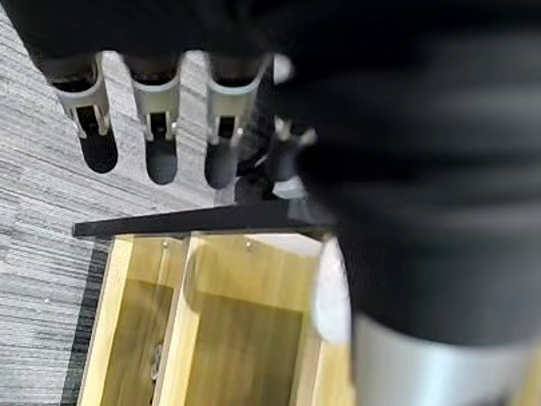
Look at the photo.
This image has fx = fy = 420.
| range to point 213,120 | 15.3 cm |
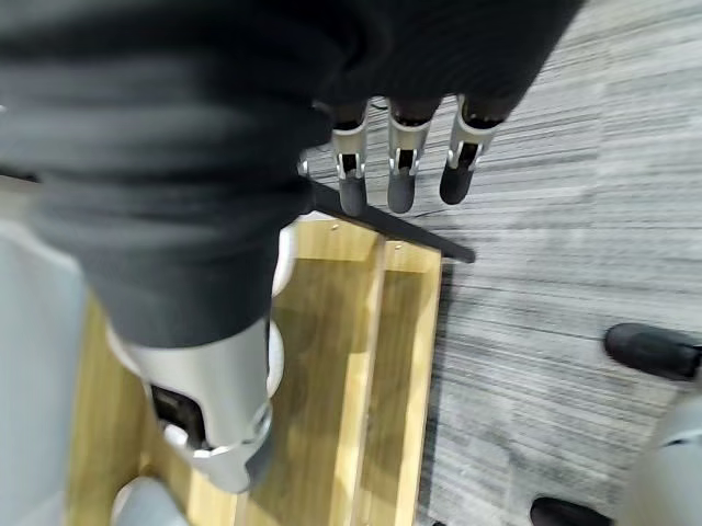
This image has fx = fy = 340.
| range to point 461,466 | 63.5 cm |
